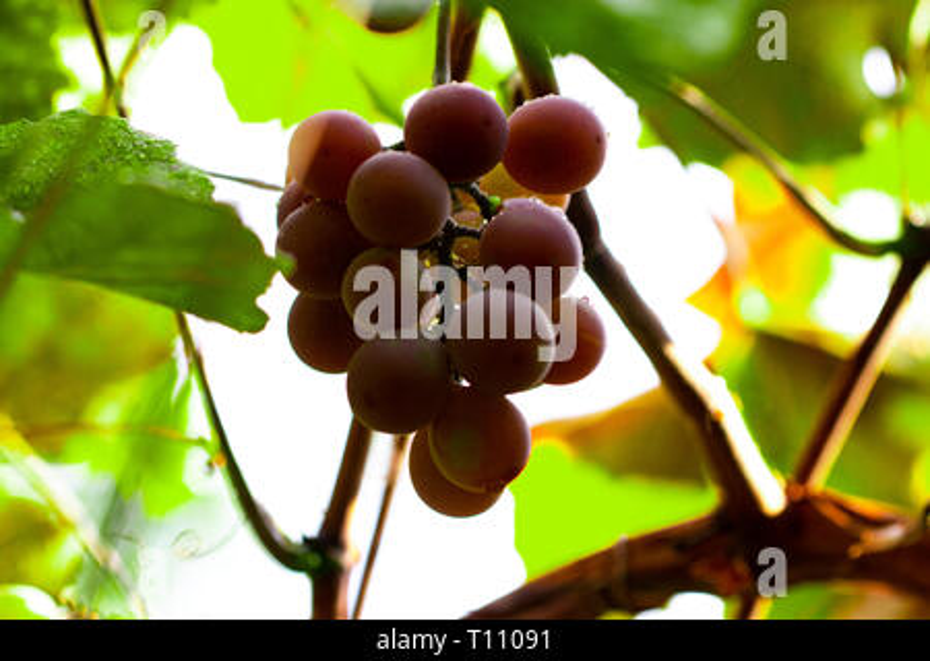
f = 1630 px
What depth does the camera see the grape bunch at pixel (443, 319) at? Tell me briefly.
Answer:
Close to 31.1 centimeters.
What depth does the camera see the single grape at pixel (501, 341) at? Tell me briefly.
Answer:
Close to 29.3 centimeters.
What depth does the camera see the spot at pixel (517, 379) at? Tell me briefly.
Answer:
Close to 29.7 centimeters.
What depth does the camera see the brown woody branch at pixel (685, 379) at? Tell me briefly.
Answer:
Close to 35.6 centimeters.
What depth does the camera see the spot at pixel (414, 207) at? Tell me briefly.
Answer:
Close to 29.7 centimeters.
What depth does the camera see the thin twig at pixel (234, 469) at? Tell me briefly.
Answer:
Close to 35.6 centimeters.
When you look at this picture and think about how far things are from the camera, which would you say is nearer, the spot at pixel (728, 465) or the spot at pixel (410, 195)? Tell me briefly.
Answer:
The spot at pixel (410, 195), it seems.
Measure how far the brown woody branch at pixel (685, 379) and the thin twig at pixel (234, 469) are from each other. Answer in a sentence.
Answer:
They're about 10.1 centimeters apart.
